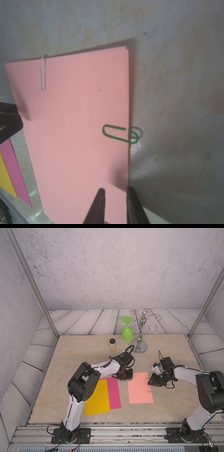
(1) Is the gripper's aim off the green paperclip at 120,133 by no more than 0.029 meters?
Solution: Nope.
